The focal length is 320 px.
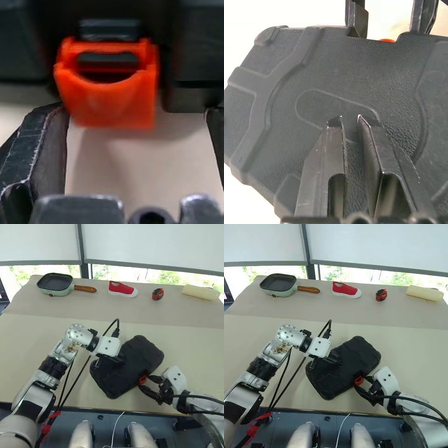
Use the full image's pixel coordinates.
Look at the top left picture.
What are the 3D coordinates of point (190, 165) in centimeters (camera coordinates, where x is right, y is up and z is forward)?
(2.7, -1.9, 11.1)

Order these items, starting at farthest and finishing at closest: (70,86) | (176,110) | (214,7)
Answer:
(176,110) > (70,86) > (214,7)

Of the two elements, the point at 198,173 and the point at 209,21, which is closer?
the point at 209,21

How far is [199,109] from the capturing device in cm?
10.4

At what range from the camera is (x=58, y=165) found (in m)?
0.09

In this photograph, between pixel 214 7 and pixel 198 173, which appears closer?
pixel 214 7

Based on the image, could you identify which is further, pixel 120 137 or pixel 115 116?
pixel 120 137

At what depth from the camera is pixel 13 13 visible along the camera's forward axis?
69 mm

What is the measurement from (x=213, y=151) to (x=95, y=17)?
6.4cm

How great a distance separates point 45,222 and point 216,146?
6.5 cm

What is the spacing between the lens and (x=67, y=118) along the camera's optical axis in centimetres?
10.6

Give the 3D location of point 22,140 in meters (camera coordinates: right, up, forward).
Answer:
(-0.021, -0.007, 0.077)

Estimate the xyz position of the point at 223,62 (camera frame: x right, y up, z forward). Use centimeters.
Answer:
(2.6, 1.2, 7.4)

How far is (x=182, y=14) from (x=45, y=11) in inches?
1.29

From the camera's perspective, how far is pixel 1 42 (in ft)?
0.25

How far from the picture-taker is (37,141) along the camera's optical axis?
0.08m

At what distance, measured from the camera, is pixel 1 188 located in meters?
0.06

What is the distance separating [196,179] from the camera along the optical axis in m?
0.11

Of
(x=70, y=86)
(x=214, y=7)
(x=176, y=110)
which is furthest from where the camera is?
(x=176, y=110)

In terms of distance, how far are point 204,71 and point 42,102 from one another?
55mm

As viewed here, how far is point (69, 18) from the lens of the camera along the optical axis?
79mm

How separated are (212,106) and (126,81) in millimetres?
36
